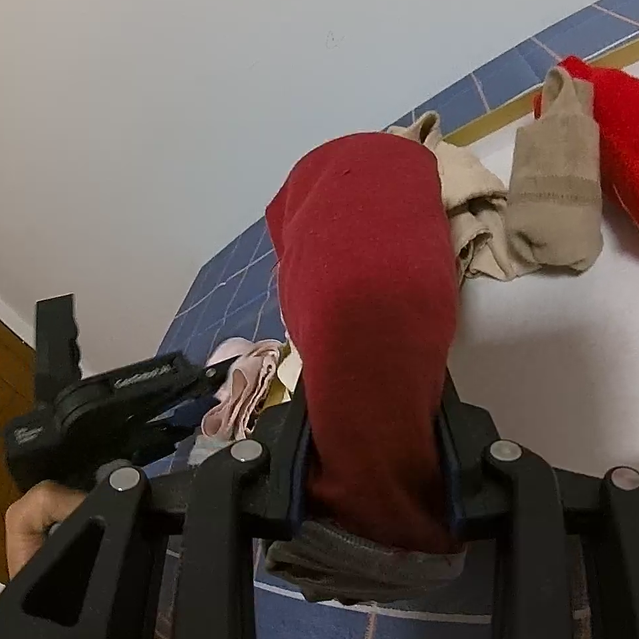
[INFO] width of the red garment at x=356, y=221 in scene: 35 millimetres
[INFO] range to the red garment at x=356, y=221: 100 millimetres
